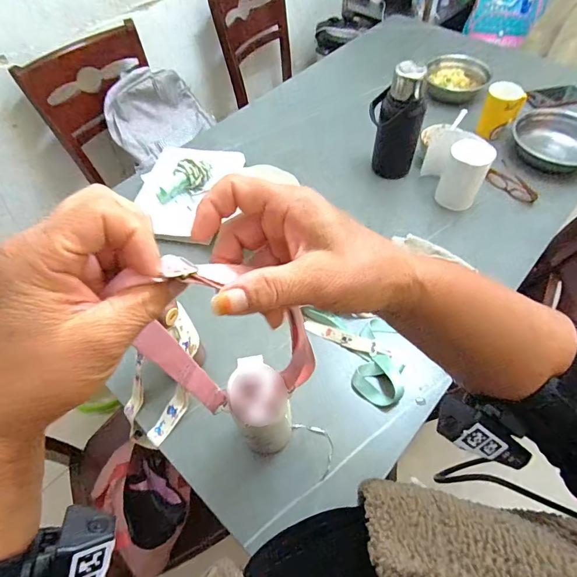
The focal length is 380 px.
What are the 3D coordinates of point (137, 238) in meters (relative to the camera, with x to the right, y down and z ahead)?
(-0.074, -0.025, 0.185)

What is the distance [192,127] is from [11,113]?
0.56m

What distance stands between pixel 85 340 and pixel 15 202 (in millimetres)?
1528

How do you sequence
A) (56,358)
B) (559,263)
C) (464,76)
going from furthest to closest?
1. (464,76)
2. (559,263)
3. (56,358)

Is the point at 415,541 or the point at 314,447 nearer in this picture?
the point at 415,541

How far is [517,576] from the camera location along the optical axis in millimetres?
193

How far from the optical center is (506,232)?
0.83m

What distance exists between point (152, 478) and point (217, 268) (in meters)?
0.71

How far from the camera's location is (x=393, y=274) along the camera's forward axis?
0.22 metres

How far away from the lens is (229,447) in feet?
2.01

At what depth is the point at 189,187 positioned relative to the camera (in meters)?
0.89

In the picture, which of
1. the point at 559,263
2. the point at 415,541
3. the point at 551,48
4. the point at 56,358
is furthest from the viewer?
the point at 551,48

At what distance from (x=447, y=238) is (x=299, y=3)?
4.517 feet

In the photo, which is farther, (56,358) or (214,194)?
(214,194)

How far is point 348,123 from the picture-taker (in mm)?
1069

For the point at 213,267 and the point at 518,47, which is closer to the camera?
the point at 213,267

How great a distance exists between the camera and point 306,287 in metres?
0.20

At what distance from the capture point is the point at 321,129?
1.08 meters

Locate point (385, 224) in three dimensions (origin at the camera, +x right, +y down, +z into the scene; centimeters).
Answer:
(22.1, -14.5, 86.4)

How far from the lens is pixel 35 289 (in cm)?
16.4

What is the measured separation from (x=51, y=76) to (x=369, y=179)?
97.0 centimetres

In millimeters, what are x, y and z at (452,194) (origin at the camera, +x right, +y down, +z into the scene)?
(361, -207, 835)

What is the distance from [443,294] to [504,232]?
0.72 metres
